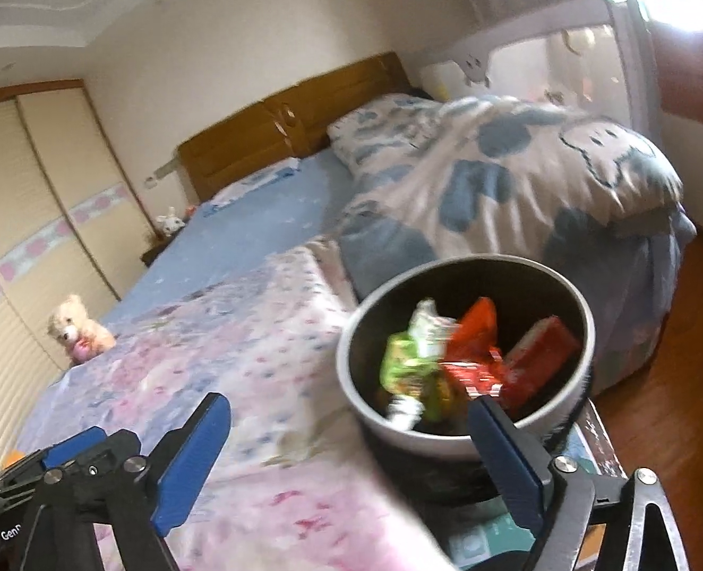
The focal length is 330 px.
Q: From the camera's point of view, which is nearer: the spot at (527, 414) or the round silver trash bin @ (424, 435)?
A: the round silver trash bin @ (424, 435)
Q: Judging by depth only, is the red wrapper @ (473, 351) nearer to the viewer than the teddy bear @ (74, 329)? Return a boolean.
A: true
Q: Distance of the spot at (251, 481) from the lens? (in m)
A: 0.203 m
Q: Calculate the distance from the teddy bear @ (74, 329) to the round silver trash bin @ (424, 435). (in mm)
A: 841 mm
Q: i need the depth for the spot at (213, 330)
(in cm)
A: 43.4 cm
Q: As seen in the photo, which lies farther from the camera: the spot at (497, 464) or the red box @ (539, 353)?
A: the red box @ (539, 353)
